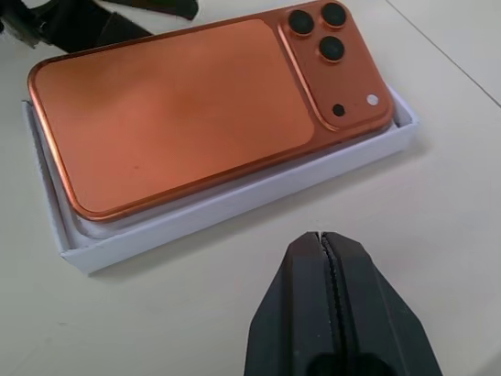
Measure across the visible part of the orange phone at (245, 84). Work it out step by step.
True span: about 16.2 cm
Edges: (50, 149), (364, 45)
Span in pixels = sqrt((364 - 50)^2 + (149 - 45)^2) = 331 px
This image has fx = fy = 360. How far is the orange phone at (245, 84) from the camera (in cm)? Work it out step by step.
Distance = focal length * true span / span in pixels = 360 * 16.2 / 331 = 17.6 cm
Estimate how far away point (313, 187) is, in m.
0.199
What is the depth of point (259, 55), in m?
0.181
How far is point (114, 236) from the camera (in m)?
0.153
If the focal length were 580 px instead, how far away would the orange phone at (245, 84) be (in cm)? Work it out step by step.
Distance = focal length * true span / span in pixels = 580 * 16.2 / 331 = 28.4 cm
